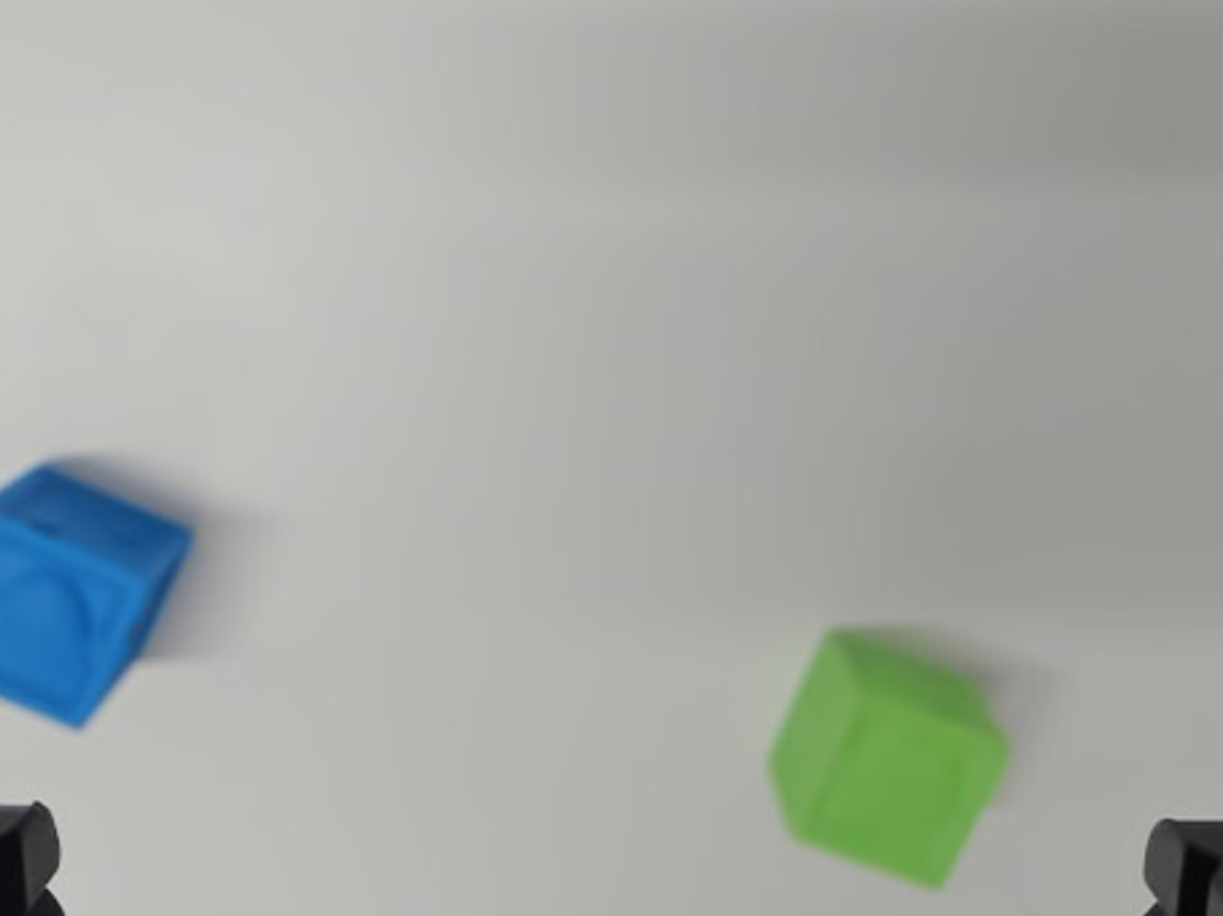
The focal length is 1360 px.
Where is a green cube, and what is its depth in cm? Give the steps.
Pixel: (890, 758)
Edge pixels: (788, 711), (992, 795)
Apparent size = sqrt((992 - 788)^2 + (795 - 711)^2) = 221 px
Physical size: about 7.3 cm
Depth = focal length * physical size / apparent size = 1360 * 7.3 / 221 = 44.9 cm
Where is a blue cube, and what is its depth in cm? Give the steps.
Pixel: (47, 594)
Edge pixels: (8, 699), (99, 486)
Apparent size = sqrt((99 - 8)^2 + (699 - 486)^2) = 232 px
Physical size: about 7.2 cm
Depth = focal length * physical size / apparent size = 1360 * 7.2 / 232 = 42.2 cm
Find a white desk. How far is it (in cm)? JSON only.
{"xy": [637, 192], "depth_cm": 43.0}
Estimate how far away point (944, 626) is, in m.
0.473
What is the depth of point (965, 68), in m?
0.424
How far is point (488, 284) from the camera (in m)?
0.436
